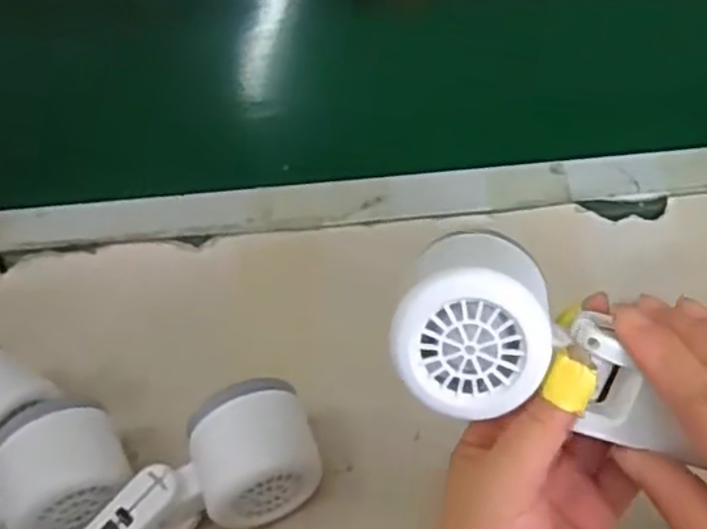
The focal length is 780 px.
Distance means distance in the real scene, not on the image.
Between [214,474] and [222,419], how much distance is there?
2.7cm

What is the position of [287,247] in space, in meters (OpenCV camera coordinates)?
(-0.041, -0.014, 0.544)

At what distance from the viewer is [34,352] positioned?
52.5cm

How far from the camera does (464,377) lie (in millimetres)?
285

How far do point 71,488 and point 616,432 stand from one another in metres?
0.275

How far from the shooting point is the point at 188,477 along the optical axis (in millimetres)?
426

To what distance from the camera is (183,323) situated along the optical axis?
0.532 meters

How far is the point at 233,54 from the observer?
1.331m

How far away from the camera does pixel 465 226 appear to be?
0.526 metres

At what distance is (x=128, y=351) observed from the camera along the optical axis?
0.525 m

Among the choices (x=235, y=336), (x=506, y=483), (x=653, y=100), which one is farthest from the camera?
(x=653, y=100)

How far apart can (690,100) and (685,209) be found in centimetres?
19.6

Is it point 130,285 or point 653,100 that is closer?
point 130,285

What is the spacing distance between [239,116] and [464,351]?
1.167 m

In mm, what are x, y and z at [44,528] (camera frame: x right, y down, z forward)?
(-144, 123, 429)

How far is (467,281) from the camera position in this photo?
27.4cm

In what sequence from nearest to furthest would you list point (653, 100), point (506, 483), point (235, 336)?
point (506, 483), point (235, 336), point (653, 100)

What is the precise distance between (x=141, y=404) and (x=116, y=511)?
0.103 metres

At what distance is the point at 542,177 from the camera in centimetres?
53.3

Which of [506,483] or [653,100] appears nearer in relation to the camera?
[506,483]

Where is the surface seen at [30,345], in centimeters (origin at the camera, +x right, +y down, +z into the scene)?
(-19.0, 4.5, 52.7)

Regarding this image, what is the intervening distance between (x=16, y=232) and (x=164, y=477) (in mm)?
253

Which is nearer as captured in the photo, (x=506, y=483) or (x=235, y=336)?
(x=506, y=483)
